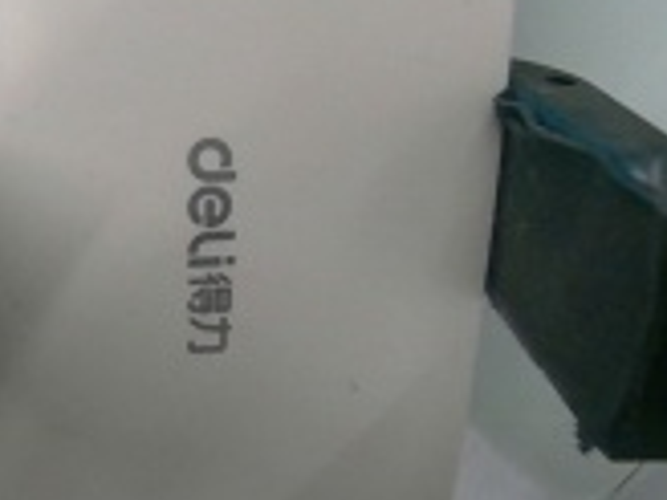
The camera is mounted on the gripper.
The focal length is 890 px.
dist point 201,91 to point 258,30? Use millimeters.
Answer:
about 9 mm
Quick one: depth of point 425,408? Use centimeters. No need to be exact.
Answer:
about 11 cm
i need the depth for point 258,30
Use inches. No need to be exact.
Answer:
about 4 in
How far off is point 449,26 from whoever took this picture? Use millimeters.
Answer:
about 98 mm
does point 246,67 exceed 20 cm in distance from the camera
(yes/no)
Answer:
no
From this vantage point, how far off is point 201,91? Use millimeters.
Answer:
about 93 mm
